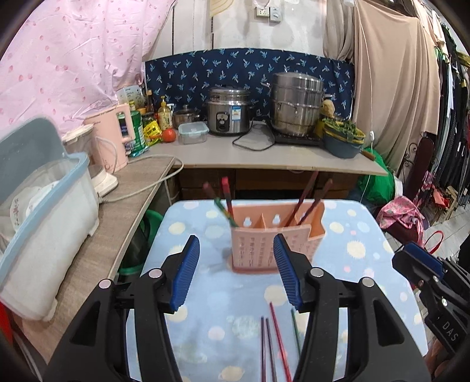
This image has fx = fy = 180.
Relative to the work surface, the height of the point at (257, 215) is 12cm.
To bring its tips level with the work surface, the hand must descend 25cm.
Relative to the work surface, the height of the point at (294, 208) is 14cm.
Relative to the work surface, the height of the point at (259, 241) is 11cm.
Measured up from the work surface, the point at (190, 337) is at 0cm.
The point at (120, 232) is 7cm above the work surface.
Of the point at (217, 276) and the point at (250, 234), the point at (250, 234) is higher.
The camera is 36cm above the work surface.
